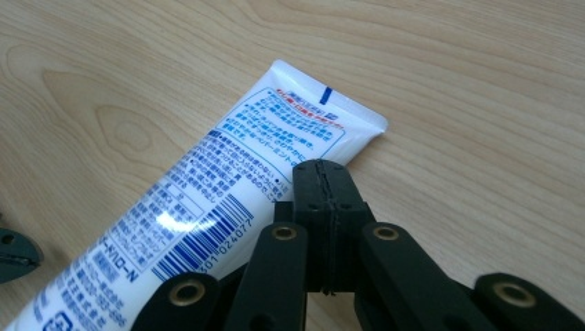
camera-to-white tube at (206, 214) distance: 3.8 in
